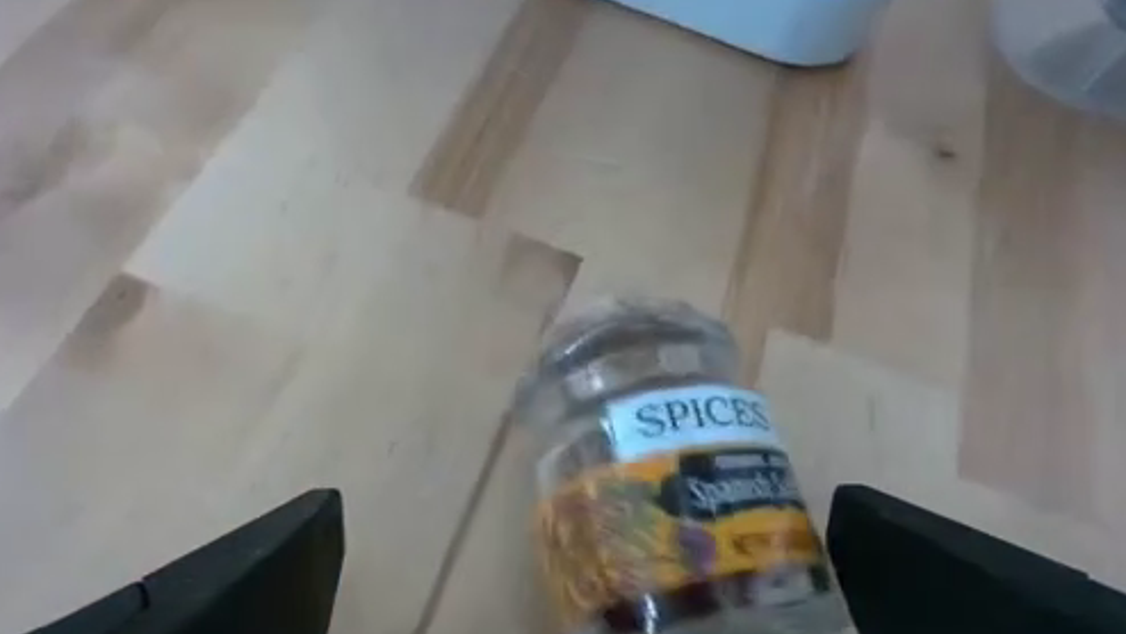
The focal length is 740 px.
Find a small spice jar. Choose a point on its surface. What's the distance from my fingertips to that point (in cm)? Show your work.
Where the fingertips would meet: at (590, 517), depth ≈ 11.0 cm
Small spice jar: at (689, 575), depth ≈ 9.5 cm
Ahead = object depth - fingertip depth = 9.5 - 11.0 = -1.5 cm
Right of the fingertips ≈ 1.1 cm
Down from the fingertips ≈ 0.5 cm
Total distance = sqrt(ahead^2 + right^2 + down^2) = sqrt((-1.5)^2 + 1.1^2 + 0.5^2) = 1.9 cm
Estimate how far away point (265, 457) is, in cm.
13.6
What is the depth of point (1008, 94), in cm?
20.9
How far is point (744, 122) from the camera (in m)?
0.19
